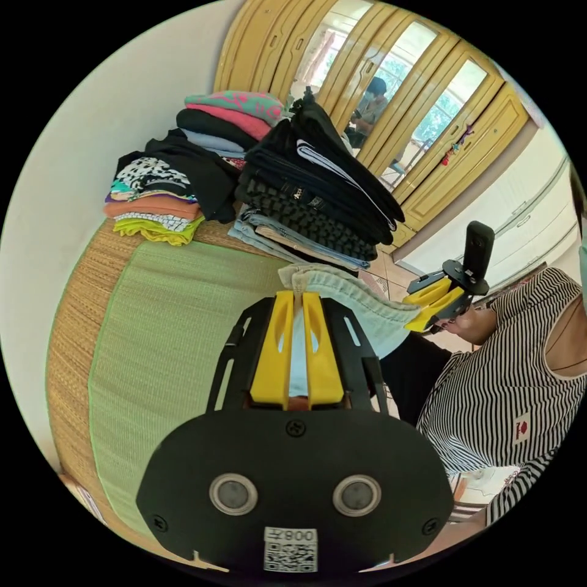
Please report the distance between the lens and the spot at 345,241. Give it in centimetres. About 43.7 centimetres from the camera.
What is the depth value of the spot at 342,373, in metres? Looks like 0.070 metres.
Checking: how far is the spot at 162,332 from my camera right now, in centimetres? About 32.6 centimetres.
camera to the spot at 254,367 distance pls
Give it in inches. Approximately 2.8 inches.
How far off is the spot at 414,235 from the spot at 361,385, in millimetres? They're about 1603 millimetres apart.
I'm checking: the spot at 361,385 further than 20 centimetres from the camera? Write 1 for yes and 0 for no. 0
